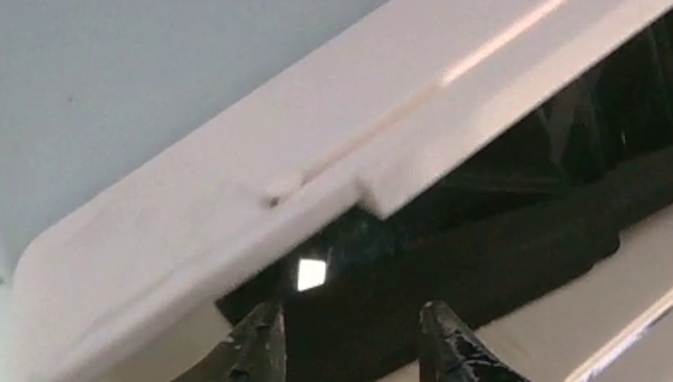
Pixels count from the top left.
Between pixel [348, 23] and pixel [624, 211], how far is it?
A: 9 centimeters
B: 17 centimeters
Answer: A
How much distance lies between pixel [619, 298] and pixel [131, 52], point to point?
A: 49 centimeters
B: 96 centimeters
C: 13 centimeters
D: 25 centimeters
Answer: C
Which is closer to the camera if you compare pixel [131, 52] and pixel [619, 298]?
A: pixel [619, 298]
B: pixel [131, 52]
Answer: B
What's the camera's distance to pixel [415, 247]?
A: 40 centimeters
B: 18 centimeters
C: 88 centimeters
D: 193 centimeters
Answer: B
How much extra depth does pixel [348, 23] have over pixel [382, 74]?
A: 2 centimeters
B: 10 centimeters
C: 1 centimeter
D: 5 centimeters
Answer: A
Pixel [624, 211]: less than 40 centimeters from camera?
A: Yes
B: No
Answer: A
What's the distance to pixel [591, 254] from the camera position?
A: 19 centimeters
B: 27 centimeters
Answer: A
